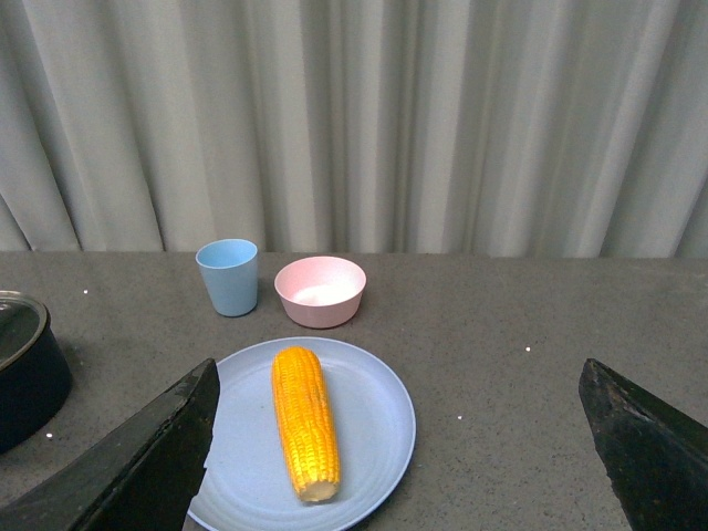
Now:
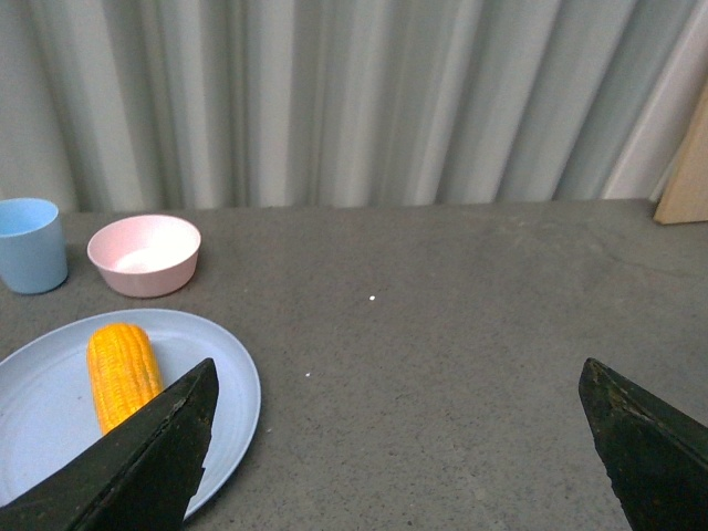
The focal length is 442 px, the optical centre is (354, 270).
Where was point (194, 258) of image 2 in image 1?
[358, 296]
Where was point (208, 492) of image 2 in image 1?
[363, 512]
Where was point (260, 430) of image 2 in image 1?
[412, 464]
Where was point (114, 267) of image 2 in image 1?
[293, 298]
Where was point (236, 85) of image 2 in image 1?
[404, 143]
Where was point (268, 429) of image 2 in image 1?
[419, 464]
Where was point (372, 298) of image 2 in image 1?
[528, 349]
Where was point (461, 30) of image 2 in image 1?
[638, 79]
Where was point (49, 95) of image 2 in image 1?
[256, 157]
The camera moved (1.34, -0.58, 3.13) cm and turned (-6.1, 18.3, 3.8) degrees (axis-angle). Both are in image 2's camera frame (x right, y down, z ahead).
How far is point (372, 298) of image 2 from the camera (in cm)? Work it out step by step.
Same point in image 1: (528, 349)
Lens distortion: small
With the camera's turn undone = (528, 349) rotated by (6.1, -18.3, -3.8) degrees = (380, 291)
Parallax in x = 380 - 372 = 8 px, too small to triangulate
Depth by eye ~ 53.3 cm
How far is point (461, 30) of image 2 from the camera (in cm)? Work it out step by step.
Same point in image 1: (638, 79)
Lens distortion: small
With the camera's turn undone = (638, 79) rotated by (6.1, -18.3, -3.8) degrees = (464, 37)
Parallax in y = 37 - 30 = 7 px, too small to triangulate
Depth by eye ~ 60.5 cm
